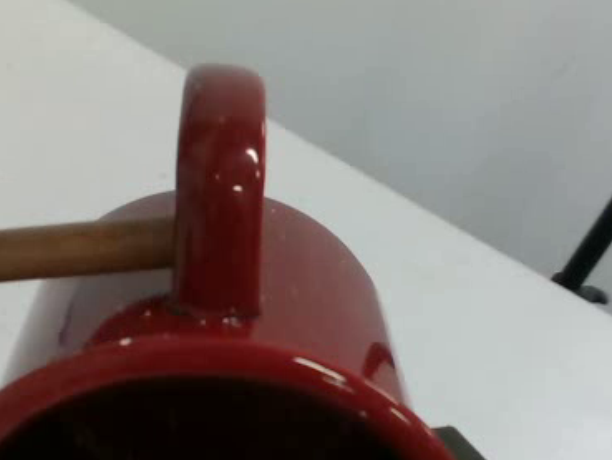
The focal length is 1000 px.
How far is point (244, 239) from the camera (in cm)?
14.0
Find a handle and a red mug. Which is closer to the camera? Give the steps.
Handle: pixel (223, 102), depth ~ 13.9 cm
Red mug: pixel (189, 414), depth ~ 22.3 cm
Compare the depths: 13.9 < 22.3
Closer: handle
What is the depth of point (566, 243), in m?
0.965
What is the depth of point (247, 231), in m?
0.140
